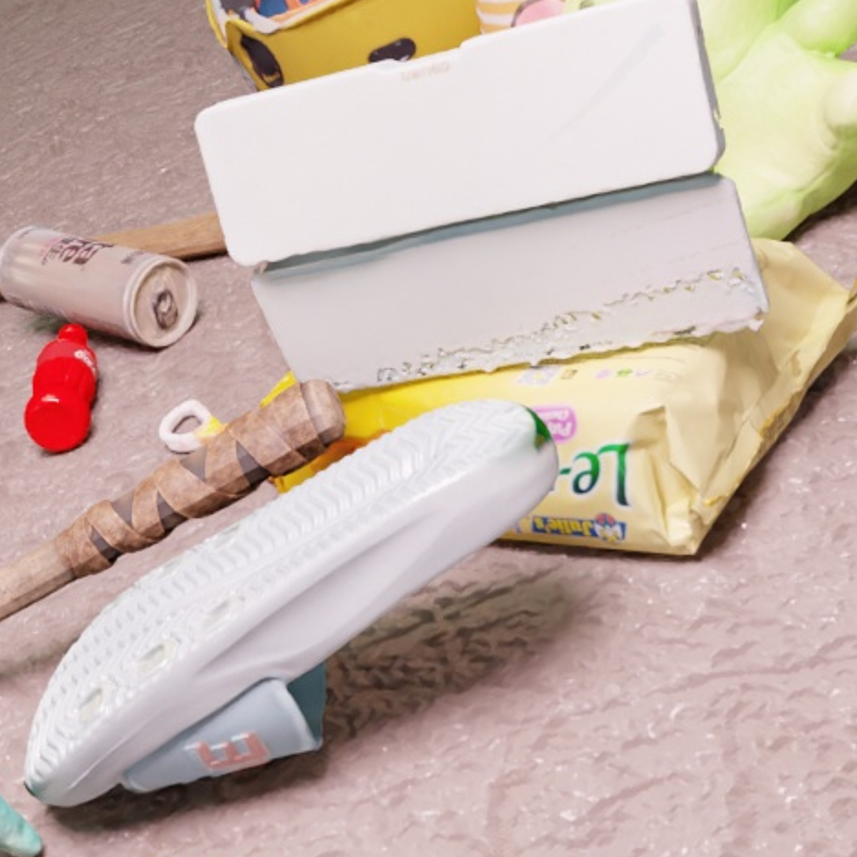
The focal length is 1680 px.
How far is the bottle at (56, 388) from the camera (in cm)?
96.5
